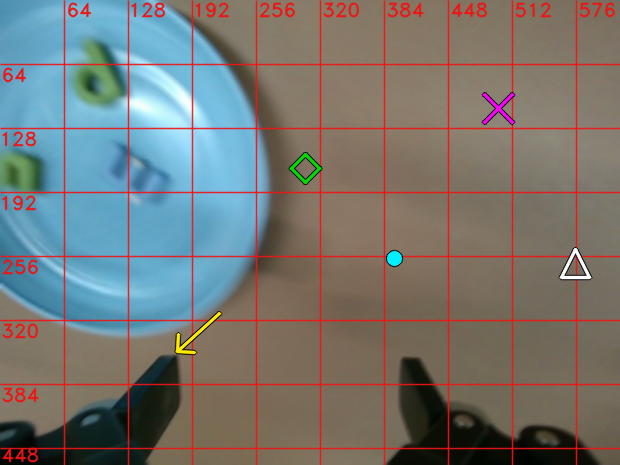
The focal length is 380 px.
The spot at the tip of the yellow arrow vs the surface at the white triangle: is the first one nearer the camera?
No.

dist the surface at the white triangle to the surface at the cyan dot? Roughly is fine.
11 centimeters.

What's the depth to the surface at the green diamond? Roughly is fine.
23 centimeters.

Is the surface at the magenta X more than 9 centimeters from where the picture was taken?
Yes.

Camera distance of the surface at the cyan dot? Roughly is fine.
24 centimeters.

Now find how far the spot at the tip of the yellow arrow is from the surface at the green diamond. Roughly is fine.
16 centimeters.

